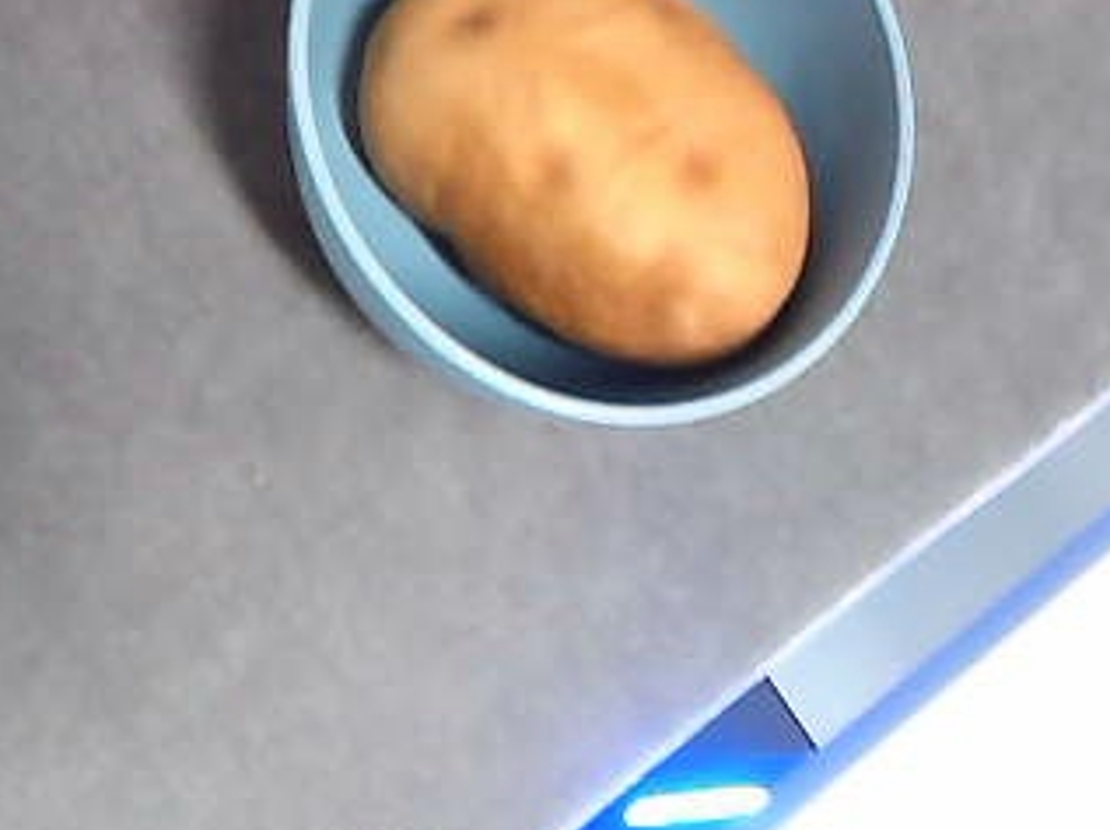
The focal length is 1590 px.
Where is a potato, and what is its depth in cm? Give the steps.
Pixel: (555, 110)
Edge pixels: (478, 271), (712, 24)
Span in pixels = sqrt((712 - 478)^2 + (271 - 24)^2) = 340 px
Actual span: about 6.2 cm
Distance = focal length * actual span / span in pixels = 1590 * 6.2 / 340 = 29.0 cm
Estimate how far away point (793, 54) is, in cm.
31.8
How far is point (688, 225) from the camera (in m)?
0.288
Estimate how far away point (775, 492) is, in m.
0.350
